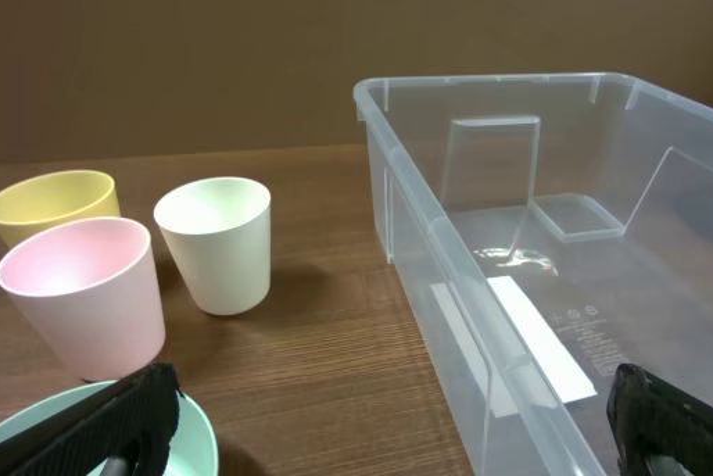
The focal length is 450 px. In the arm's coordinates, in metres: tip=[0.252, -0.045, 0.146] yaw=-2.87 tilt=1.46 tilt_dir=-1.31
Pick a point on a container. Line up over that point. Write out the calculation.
Container: pixel (604, 218)
Where the gripper would land: below the image
Offset right in the image ≈ 0.221 m
Offset up in the image ≈ 0.332 m
Image right, in the arm's axes = (cos(yaw), sin(yaw)) = (cos(-2.87), sin(-2.87)) = (-0.963, -0.268)
Image up, in the arm's axes = (-sin(yaw), cos(yaw)) = (0.268, -0.963)
Move = offset right × image right + offset up × image up = 0.221 × (-0.963, -0.268) + 0.332 × (0.268, -0.963) = (-0.124, -0.379) m
Target = tip + move = (0.252, -0.045) + (-0.124, -0.379) = (0.128, -0.424) m
Distance to move = √((-0.124)² + (-0.379)²) = 0.399 m
Lined up before moving (within 0.02 m)? 0.399 ≥ 0.02, so no
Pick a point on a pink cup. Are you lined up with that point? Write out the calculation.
Pink cup: pixel (76, 275)
Where the gripper would land: below the image
Offset right in the image ≈ -0.198 m
Offset up in the image ≈ 0.161 m
Image right, in the arm's axes = (cos(yaw), sin(yaw)) = (cos(-2.87), sin(-2.87)) = (-0.963, -0.268)
Image up, in the arm's axes = (-sin(yaw), cos(yaw)) = (0.268, -0.963)
Move = offset right × image right + offset up × image up = -0.198 × (-0.963, -0.268) + 0.161 × (0.268, -0.963) = (0.234, -0.102) m
Target = tip + move = (0.252, -0.045) + (0.234, -0.102) = (0.486, -0.147) m
Distance to move = √(0.234² + (-0.102)²) = 0.255 m
Lined up (within 0.02 m)? 0.255 ≥ 0.02, so no
